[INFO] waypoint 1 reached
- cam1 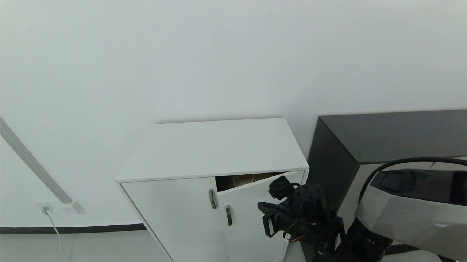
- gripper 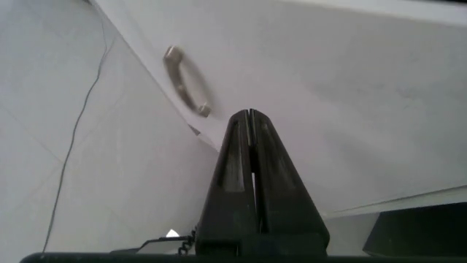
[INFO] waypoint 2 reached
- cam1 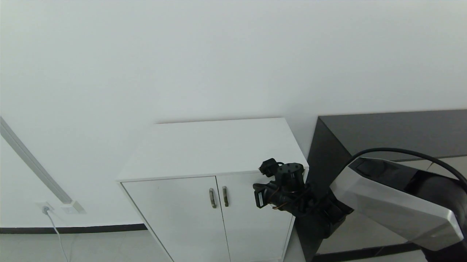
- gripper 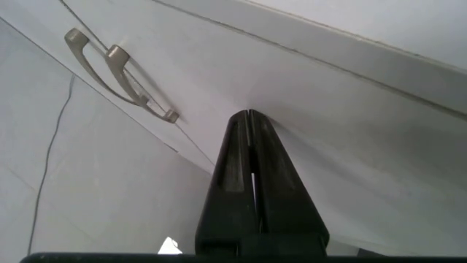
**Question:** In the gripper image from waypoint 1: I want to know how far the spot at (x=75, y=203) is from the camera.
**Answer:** I'd estimate 1.016 meters.

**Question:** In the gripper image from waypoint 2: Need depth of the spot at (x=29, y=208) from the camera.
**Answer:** About 1.019 meters from the camera.

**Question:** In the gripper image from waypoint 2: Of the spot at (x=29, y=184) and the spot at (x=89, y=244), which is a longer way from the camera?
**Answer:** The spot at (x=29, y=184).

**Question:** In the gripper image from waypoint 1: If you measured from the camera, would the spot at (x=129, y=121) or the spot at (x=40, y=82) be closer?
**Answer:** The spot at (x=129, y=121), by the look of it.

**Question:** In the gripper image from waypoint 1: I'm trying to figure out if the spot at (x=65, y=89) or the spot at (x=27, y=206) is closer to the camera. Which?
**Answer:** Going with the spot at (x=27, y=206).

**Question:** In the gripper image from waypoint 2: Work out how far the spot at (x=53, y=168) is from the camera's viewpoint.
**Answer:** It's 1.060 meters away.

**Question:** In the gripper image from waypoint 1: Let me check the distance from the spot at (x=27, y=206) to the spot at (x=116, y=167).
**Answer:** I'd say 0.440 meters.

